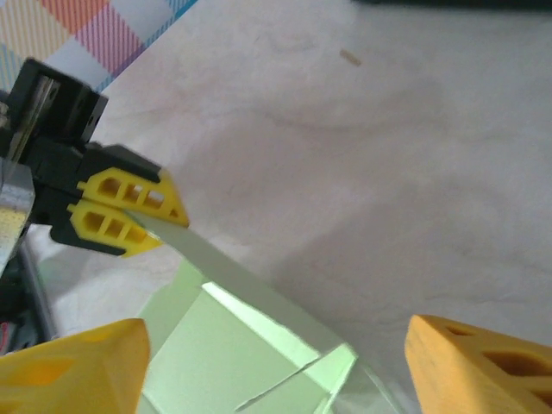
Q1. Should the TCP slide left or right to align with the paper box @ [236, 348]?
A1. Hmm, left.

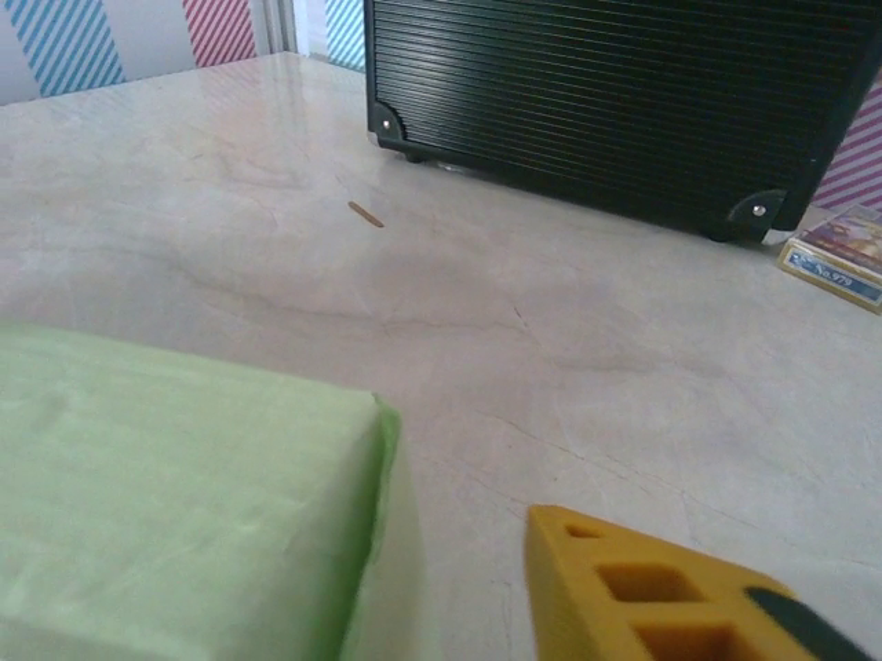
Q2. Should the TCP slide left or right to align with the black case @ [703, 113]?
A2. Hmm, right.

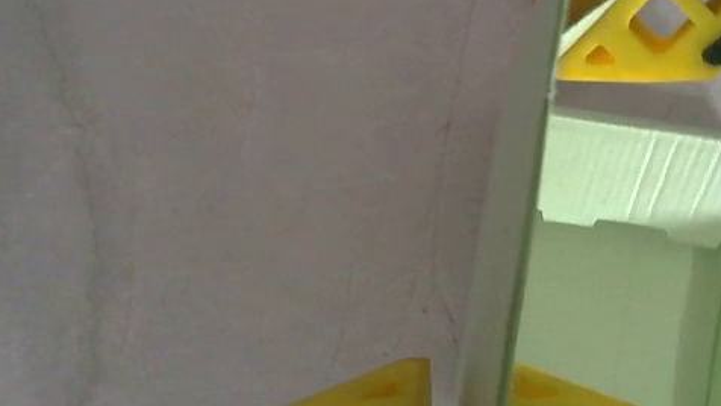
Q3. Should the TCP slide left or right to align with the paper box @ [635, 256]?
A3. Hmm, right.

